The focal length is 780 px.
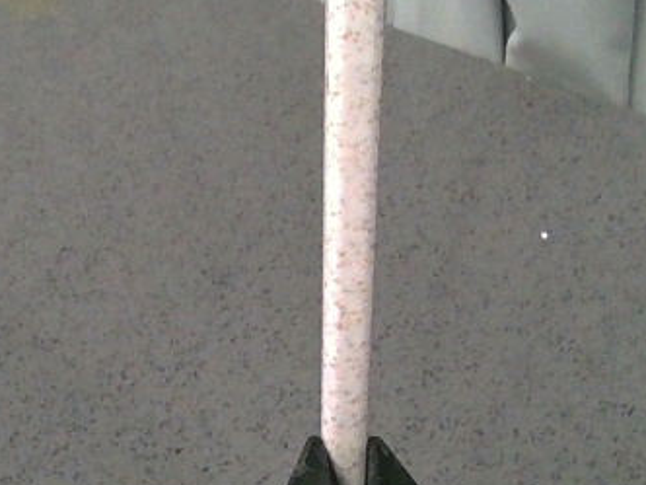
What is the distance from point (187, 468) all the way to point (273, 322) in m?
0.086

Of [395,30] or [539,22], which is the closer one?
[539,22]

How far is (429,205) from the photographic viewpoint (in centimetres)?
42.8

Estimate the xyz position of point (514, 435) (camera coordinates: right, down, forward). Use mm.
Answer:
(79, 80, 322)

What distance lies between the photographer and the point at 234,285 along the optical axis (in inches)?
15.66

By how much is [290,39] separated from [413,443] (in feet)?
1.092

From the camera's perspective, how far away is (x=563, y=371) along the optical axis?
34.3 centimetres

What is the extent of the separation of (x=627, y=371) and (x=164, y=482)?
203 mm

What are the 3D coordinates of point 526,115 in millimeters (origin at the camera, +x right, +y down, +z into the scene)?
(120, -74, 475)

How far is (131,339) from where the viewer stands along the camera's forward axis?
0.379 metres

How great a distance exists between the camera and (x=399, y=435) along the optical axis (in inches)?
12.86

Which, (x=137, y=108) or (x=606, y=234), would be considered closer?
(x=606, y=234)

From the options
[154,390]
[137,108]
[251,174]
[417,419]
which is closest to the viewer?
[417,419]

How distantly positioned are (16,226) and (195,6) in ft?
0.823

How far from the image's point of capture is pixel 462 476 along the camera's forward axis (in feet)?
1.019

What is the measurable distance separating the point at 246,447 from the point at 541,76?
303 mm

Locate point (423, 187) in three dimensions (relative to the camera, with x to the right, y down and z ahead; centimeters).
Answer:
(5.5, -3.0, 43.9)

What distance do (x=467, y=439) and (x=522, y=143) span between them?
0.200 meters

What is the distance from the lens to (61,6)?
640mm

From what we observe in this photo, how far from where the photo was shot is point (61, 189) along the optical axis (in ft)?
1.540

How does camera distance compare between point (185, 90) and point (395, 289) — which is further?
point (185, 90)

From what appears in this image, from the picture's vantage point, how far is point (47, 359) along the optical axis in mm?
375

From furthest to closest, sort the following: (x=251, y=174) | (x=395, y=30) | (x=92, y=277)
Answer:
(x=395, y=30) > (x=251, y=174) > (x=92, y=277)
